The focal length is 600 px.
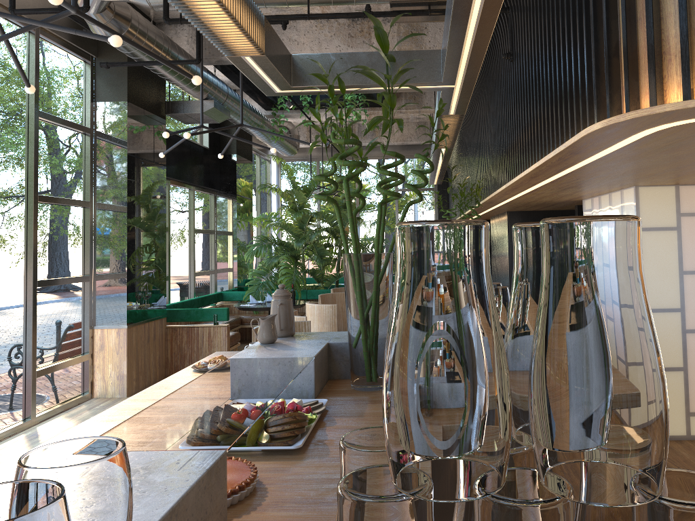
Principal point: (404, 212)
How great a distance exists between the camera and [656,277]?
483 centimetres

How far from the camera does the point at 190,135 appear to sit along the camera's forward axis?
5.55 m

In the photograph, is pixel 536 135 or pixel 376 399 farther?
pixel 536 135

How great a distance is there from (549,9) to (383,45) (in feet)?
4.07

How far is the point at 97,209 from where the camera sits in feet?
22.0

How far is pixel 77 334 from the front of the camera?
6.43 m

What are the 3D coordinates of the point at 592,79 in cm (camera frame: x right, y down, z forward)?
(76, -54, 244)

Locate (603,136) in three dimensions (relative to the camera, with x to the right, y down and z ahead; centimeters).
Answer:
(82, -31, 250)

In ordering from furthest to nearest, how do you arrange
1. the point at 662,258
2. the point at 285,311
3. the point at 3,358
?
the point at 3,358, the point at 662,258, the point at 285,311

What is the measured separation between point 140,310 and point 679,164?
5.95 metres

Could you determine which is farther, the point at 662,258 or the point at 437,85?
the point at 662,258

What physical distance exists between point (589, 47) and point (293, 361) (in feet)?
5.68

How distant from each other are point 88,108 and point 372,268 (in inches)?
226

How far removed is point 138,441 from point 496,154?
182 inches

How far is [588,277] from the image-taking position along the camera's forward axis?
0.44 m

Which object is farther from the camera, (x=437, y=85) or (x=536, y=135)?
(x=536, y=135)

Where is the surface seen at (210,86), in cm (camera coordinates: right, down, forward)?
(-243, -157, 750)

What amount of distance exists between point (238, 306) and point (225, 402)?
24.8 feet

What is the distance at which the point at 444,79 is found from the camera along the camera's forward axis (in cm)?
262

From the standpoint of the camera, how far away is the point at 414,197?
14.9 meters

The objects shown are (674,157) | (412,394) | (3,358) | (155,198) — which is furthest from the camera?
(155,198)

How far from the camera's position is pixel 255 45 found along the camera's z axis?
2.13 m

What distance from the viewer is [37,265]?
228 inches
